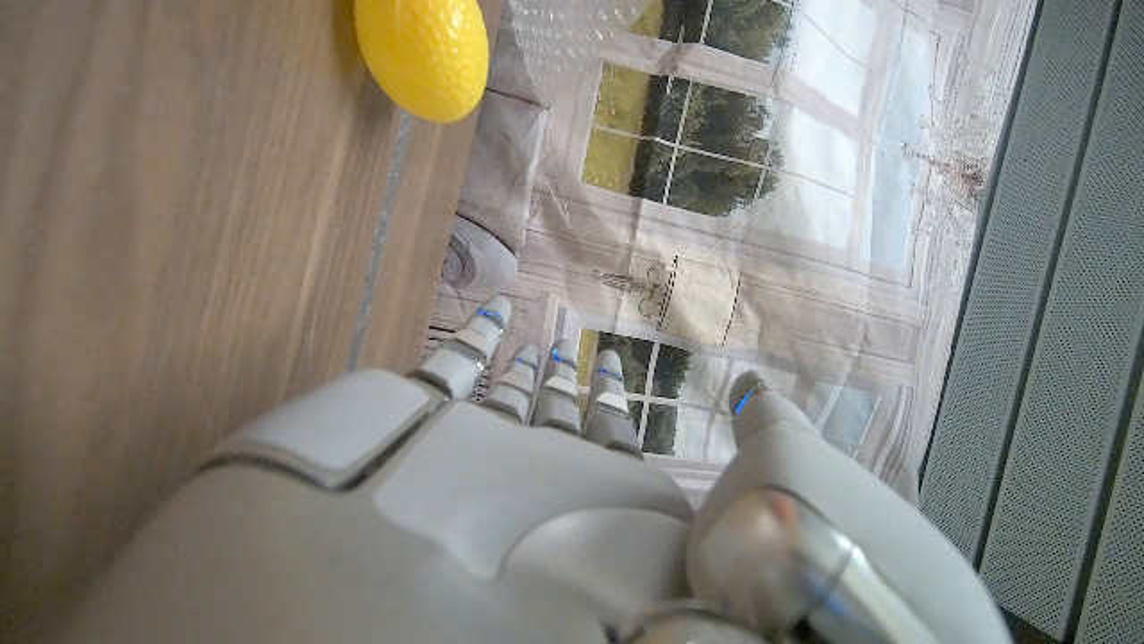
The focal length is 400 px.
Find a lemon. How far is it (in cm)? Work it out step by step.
Position in the image: (422, 38)
Opposite edges: (365, 61), (487, 61)
Size in pixels = 487 - 365 = 122 px
True size ≈ 5.4 cm
Distance = focal length * true size / size in pixels = 400 * 5.4 / 122 = 17.7 cm
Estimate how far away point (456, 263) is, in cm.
54.3
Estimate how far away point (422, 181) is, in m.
0.34
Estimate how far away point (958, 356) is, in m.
1.20
